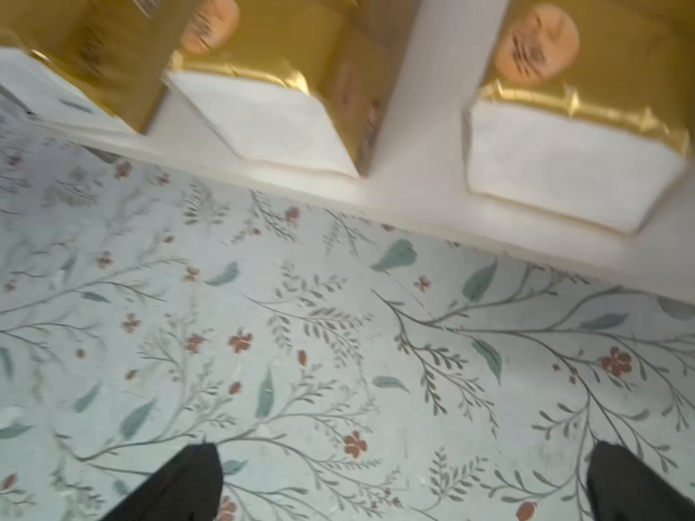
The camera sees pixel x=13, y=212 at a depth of 412 millimetres.
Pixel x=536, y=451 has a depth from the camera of 222 millimetres.
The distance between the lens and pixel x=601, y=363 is 224 millimetres.
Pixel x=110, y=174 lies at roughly 393 millimetres from the camera.
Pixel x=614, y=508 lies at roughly 81 millimetres from the camera.
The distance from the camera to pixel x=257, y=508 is 262 millimetres.
